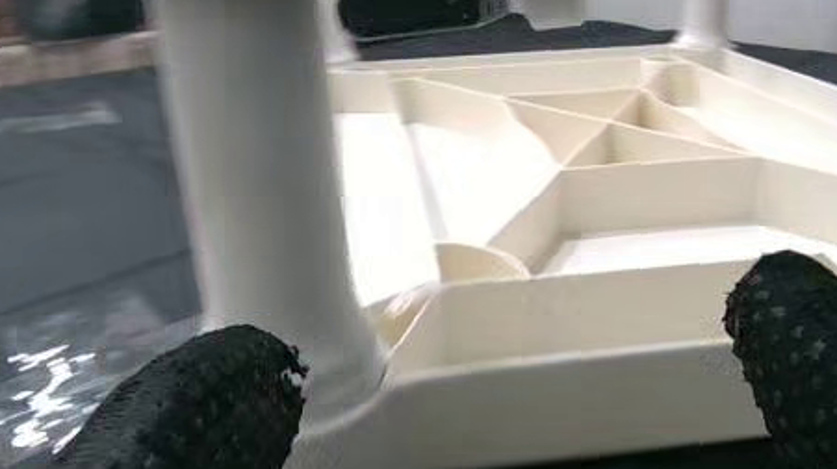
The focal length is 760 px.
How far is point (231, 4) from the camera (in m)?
0.142
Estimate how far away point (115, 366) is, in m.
0.271
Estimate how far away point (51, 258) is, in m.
0.364
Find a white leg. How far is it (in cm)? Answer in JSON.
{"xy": [242, 62], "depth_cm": 14.8}
